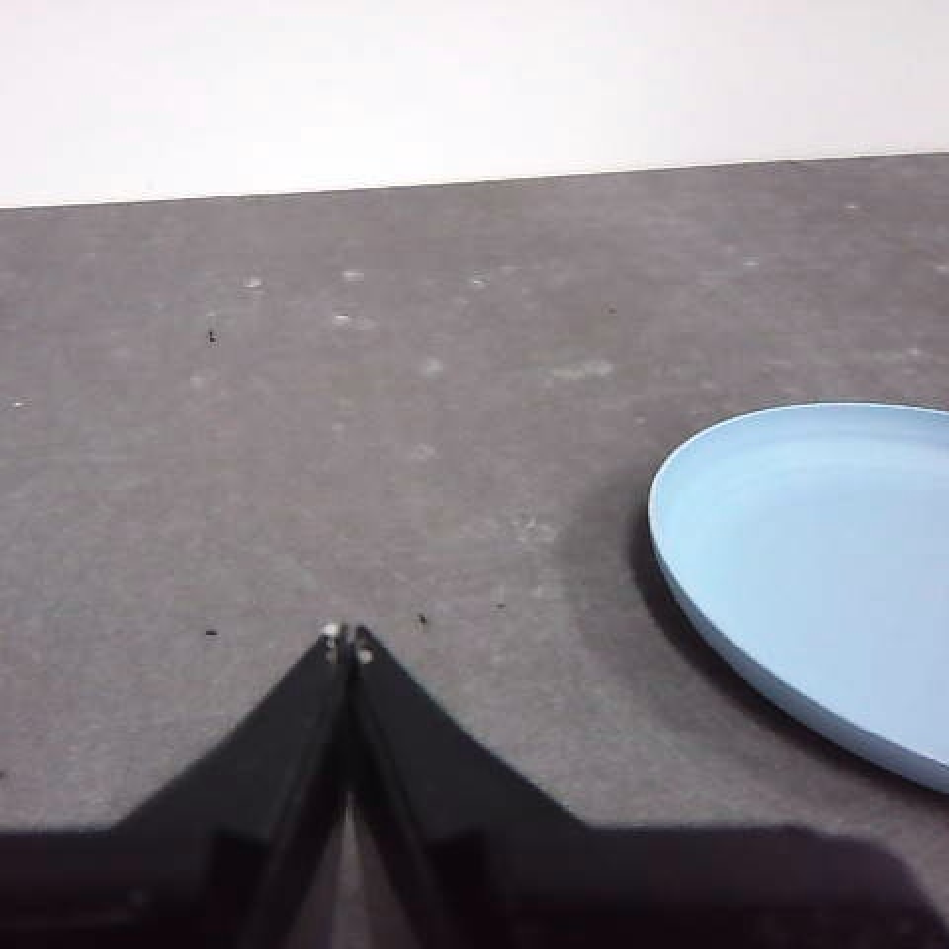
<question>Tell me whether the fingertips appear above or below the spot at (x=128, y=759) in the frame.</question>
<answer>In the frame, the fingertips are above the spot at (x=128, y=759).</answer>
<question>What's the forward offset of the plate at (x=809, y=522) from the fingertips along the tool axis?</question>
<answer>20.4 cm along the approach axis.</answer>
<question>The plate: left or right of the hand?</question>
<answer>Right.</answer>
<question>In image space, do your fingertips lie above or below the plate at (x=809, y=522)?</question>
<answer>In the photo, the fingertips are below the plate at (x=809, y=522).</answer>
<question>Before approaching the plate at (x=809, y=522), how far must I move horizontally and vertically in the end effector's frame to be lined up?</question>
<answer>Go 17.8 cm right and 6.7 cm down.</answer>
